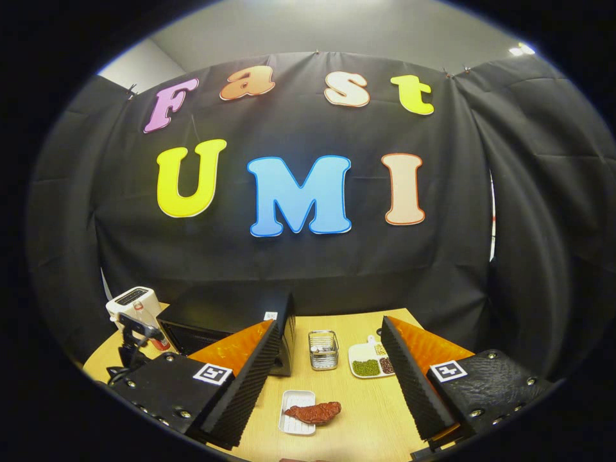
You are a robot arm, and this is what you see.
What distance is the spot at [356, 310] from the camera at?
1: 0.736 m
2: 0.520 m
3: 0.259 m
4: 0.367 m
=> 1: 0.736 m
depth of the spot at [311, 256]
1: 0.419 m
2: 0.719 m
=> 2: 0.719 m
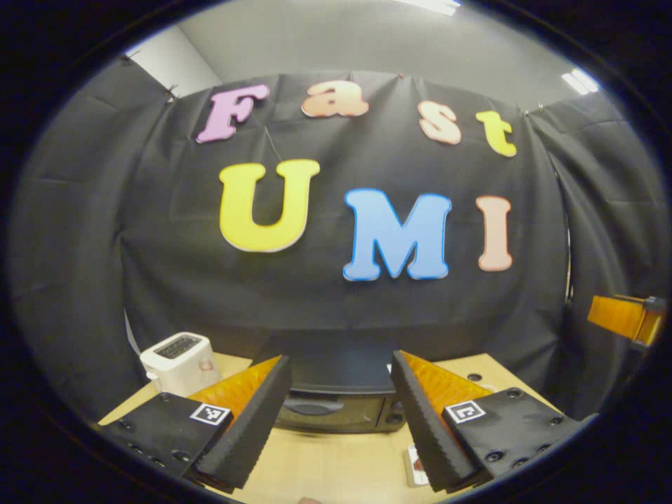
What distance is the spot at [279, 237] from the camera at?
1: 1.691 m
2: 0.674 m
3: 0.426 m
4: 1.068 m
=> 2: 0.674 m
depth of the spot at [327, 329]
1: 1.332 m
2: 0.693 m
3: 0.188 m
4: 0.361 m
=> 2: 0.693 m
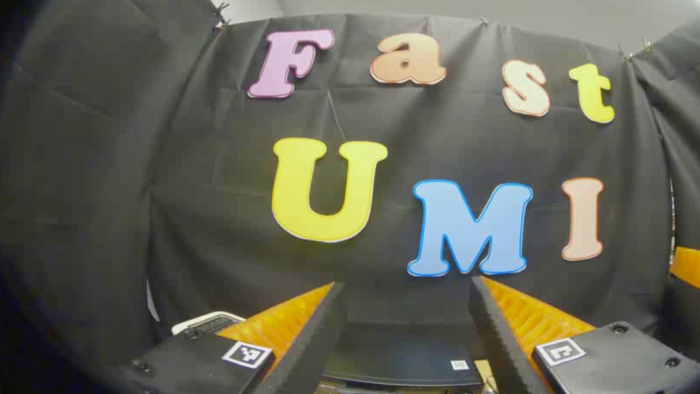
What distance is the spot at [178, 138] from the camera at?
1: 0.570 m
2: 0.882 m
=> 2: 0.882 m
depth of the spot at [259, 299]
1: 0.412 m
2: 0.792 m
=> 2: 0.792 m
